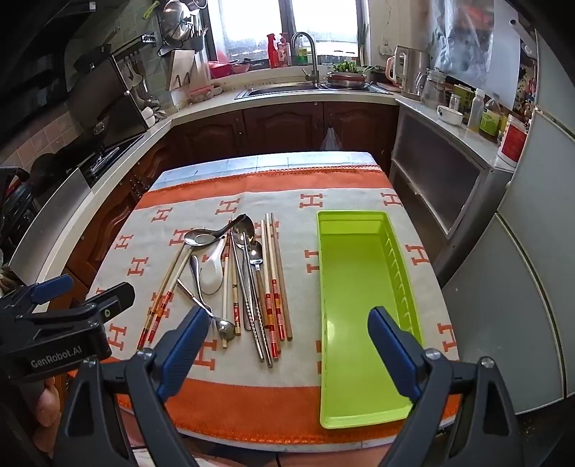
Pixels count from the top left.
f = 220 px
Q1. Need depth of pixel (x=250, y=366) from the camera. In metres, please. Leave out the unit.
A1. 0.239

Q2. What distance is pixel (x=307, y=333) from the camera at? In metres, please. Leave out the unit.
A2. 0.263

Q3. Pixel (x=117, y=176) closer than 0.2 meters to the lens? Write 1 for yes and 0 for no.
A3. 0

